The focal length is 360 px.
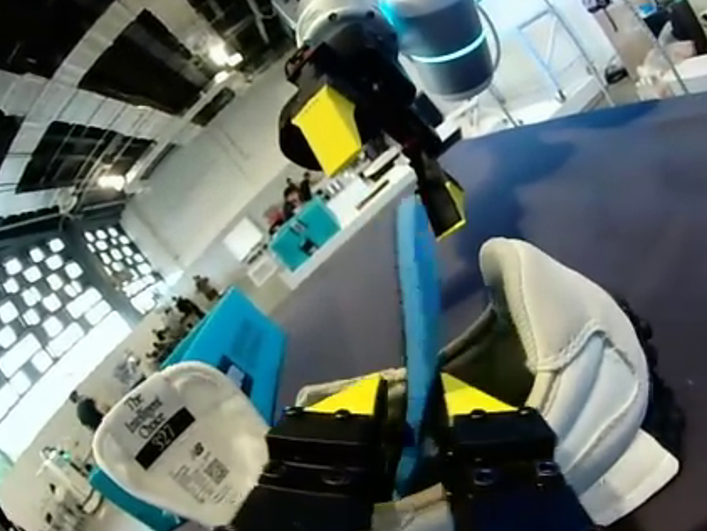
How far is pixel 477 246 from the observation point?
15.33 inches

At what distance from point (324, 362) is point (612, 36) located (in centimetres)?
311.2

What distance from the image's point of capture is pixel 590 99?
2303 millimetres

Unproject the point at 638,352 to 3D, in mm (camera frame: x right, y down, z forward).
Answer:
(95, 32, 89)

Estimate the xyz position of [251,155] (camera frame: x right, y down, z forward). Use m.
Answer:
(-2.148, -2.182, 6.820)

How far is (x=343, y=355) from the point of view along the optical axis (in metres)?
0.433

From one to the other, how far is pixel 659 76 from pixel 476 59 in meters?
2.120

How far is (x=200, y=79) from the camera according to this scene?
21.045ft

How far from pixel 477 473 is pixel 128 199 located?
8.833 m

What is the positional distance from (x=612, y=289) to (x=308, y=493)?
219mm

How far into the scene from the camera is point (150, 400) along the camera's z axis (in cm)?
12.8

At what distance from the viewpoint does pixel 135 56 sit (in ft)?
15.311

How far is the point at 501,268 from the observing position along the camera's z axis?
0.333 feet

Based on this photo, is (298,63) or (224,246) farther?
(224,246)

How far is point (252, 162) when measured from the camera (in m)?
6.847

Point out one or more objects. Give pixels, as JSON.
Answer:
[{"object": "insole", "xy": [415, 308]}]

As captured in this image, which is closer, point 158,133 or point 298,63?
point 298,63

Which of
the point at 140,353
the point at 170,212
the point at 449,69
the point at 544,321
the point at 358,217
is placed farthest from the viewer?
the point at 170,212
